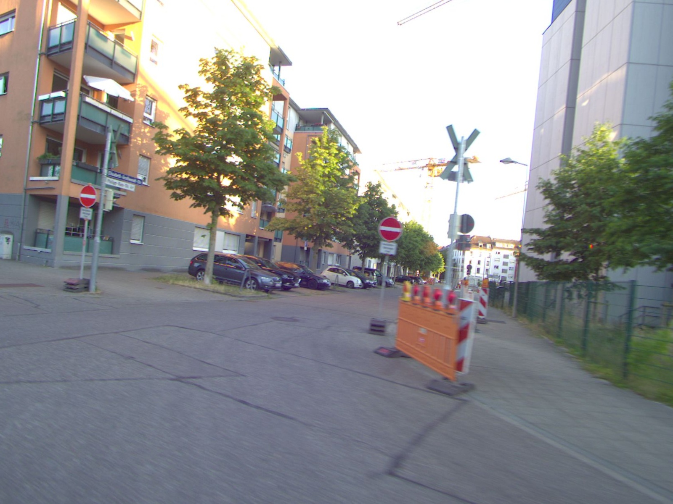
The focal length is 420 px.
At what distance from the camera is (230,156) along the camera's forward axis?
1468 cm

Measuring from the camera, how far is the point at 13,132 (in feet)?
59.4

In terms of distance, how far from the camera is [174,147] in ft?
49.9

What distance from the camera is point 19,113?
58.9ft

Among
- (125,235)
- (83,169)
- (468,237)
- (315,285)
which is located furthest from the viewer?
(315,285)

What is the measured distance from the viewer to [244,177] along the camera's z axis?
15271 mm

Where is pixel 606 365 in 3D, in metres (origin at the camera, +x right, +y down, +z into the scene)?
(5.15, 2.09, 8.09)

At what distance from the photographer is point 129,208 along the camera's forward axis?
757 inches

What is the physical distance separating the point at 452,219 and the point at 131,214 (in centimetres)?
1587

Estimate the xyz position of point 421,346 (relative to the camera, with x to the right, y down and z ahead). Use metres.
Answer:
(1.44, 1.57, 7.12)

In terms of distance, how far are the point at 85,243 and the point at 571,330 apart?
18209 millimetres

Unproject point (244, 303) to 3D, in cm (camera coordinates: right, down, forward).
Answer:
(-321, 172, 1431)

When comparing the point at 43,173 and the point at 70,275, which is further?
the point at 43,173

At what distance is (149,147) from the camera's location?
20146 mm

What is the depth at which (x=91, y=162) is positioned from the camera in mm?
19693

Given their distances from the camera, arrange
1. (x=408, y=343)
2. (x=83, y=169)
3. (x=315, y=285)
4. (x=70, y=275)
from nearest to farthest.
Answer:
(x=408, y=343) < (x=70, y=275) < (x=83, y=169) < (x=315, y=285)

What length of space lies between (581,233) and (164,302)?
1644 centimetres

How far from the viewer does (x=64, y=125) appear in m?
16.6

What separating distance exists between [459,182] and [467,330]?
4175 mm

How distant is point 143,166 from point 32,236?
5628 mm

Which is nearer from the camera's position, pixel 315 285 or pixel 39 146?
pixel 39 146

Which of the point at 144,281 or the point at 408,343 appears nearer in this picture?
the point at 408,343

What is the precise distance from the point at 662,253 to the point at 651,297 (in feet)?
48.4
